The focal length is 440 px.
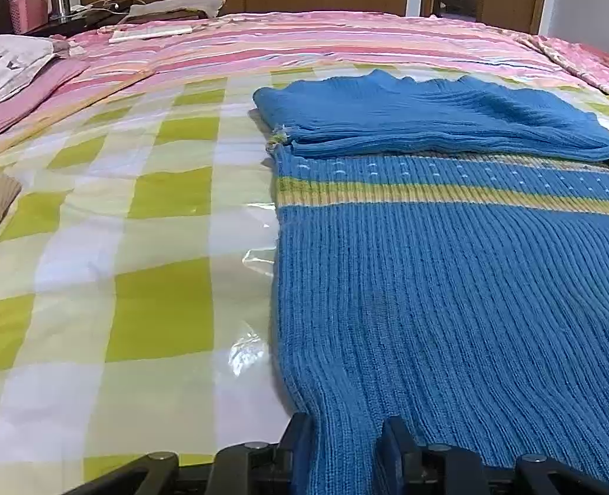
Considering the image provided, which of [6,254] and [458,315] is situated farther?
[6,254]

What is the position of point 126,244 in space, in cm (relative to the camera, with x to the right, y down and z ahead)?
(-10.6, -0.5, 24.7)

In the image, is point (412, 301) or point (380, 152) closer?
point (412, 301)

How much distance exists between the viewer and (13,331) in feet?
0.669

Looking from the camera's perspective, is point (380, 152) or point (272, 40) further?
point (272, 40)

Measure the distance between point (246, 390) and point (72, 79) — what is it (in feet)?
2.525

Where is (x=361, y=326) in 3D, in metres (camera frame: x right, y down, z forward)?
(0.025, 0.035, 0.192)

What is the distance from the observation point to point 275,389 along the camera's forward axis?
175 millimetres

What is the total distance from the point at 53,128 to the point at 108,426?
44.8cm

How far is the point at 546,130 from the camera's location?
1.087 ft

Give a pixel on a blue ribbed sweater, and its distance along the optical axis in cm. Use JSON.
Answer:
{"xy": [462, 280], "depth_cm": 21.1}

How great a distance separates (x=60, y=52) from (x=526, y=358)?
90.7 centimetres

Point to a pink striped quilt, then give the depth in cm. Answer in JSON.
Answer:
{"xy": [344, 45], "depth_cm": 71.9}

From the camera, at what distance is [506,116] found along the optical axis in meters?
0.363

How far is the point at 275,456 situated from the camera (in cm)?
10.2

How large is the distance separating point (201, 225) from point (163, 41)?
2.670 ft

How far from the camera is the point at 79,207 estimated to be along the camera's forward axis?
28.0cm

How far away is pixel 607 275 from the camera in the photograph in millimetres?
216

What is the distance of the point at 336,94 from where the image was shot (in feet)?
1.374
